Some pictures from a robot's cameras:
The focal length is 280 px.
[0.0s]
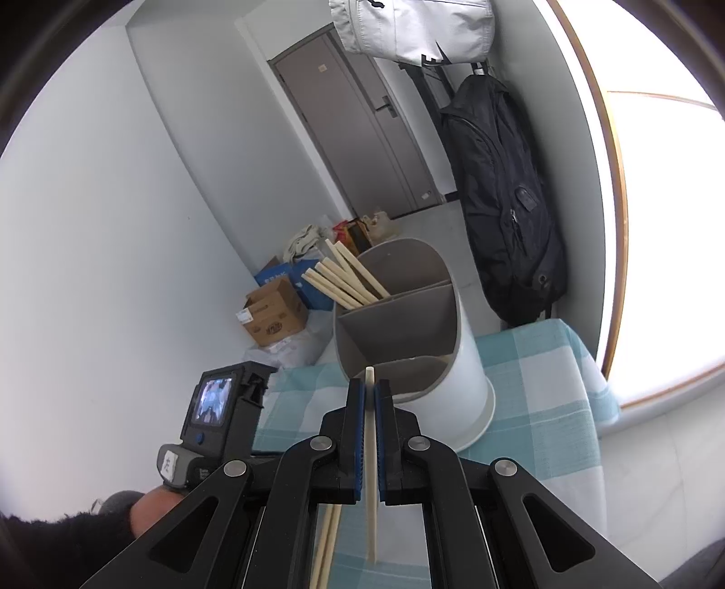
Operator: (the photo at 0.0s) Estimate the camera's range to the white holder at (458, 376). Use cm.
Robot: About 18.6 cm.
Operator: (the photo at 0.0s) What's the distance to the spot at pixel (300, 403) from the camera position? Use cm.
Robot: About 39.1 cm.
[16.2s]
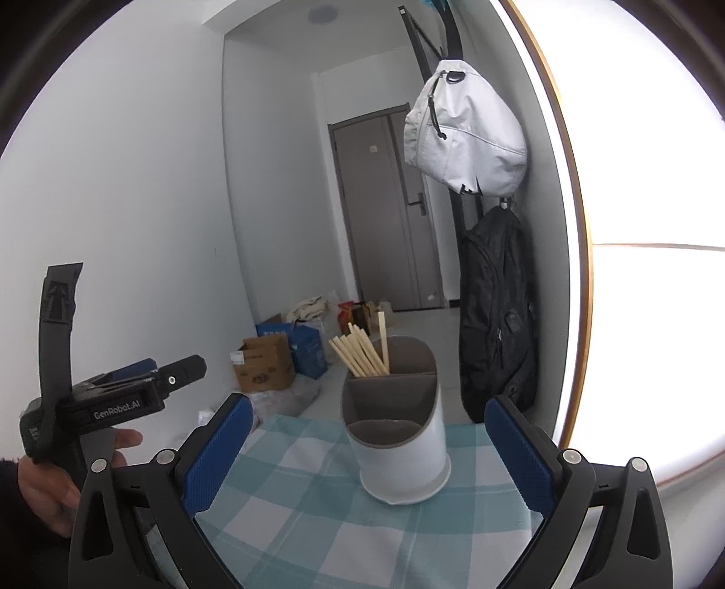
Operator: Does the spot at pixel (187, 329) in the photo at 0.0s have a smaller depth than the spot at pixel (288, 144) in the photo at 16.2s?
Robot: Yes.
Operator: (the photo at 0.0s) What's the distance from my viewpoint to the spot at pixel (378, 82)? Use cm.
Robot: About 171.4 cm.
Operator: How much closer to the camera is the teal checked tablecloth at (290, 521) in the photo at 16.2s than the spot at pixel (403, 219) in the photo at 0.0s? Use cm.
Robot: 208.1 cm.
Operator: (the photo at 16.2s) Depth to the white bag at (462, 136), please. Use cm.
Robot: About 37.9 cm.
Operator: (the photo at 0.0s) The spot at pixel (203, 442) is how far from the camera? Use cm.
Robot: About 17.6 cm.
